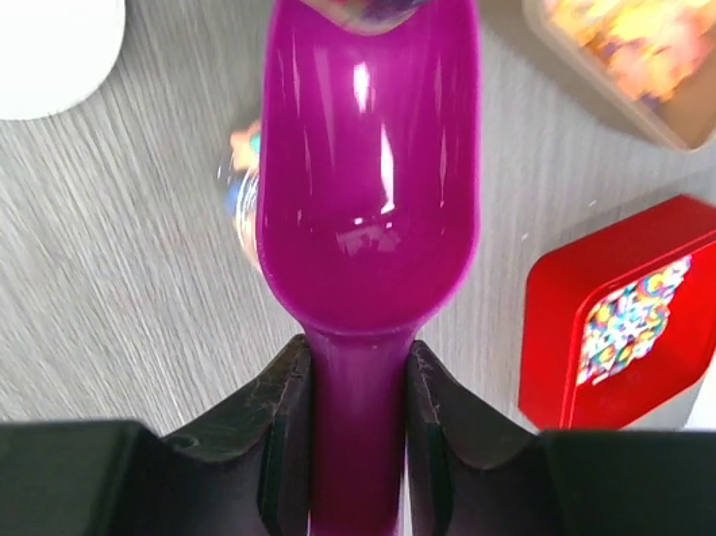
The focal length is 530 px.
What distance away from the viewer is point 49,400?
0.894 feet

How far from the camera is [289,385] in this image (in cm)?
10.2

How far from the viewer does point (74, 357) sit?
26.8 centimetres

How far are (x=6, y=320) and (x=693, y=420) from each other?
0.78m

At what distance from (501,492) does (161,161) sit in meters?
0.23

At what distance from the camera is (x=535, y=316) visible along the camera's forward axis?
0.40 metres

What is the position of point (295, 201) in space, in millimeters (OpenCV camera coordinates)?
(-14, -15, 123)

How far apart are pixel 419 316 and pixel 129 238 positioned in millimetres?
184

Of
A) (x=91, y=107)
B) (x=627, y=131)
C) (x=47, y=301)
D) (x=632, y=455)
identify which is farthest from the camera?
(x=627, y=131)

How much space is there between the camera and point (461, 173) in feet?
0.41

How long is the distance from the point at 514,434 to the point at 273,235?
69mm

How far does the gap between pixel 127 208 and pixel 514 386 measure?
1.155 ft

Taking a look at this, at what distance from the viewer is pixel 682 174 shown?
425mm

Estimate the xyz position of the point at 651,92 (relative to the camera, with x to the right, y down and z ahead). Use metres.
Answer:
(0.193, -0.116, 0.344)

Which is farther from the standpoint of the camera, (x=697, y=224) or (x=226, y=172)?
(x=697, y=224)

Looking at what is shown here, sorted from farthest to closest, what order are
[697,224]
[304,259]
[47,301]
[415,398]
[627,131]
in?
[697,224] > [627,131] > [47,301] > [304,259] > [415,398]

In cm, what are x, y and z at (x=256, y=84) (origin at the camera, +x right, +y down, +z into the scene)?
(-4.6, -8.4, 24.5)

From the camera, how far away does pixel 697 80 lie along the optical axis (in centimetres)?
33.7

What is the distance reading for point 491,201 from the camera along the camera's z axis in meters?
0.34

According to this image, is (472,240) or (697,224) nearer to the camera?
(472,240)

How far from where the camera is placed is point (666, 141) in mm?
312

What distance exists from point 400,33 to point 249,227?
0.15m

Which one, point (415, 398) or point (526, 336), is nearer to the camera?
point (415, 398)
